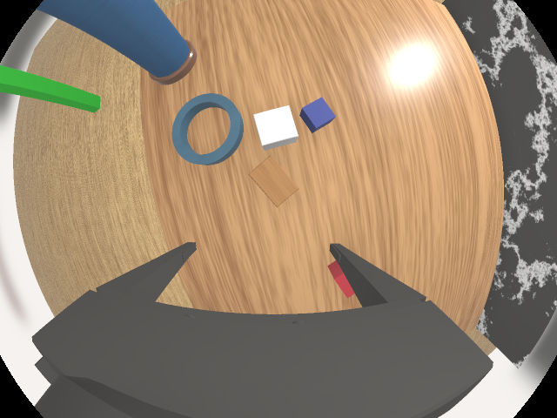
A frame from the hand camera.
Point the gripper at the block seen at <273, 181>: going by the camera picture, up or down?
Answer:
Up.
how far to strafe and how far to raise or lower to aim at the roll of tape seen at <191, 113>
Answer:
113 mm to the left; 146 mm up.
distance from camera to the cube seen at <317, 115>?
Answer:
227 mm.
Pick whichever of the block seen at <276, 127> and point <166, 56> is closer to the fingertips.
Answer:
The block seen at <276, 127>.
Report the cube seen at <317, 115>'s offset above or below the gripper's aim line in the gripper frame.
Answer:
130 mm up.
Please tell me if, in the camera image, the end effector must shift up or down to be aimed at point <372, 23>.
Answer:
Up.
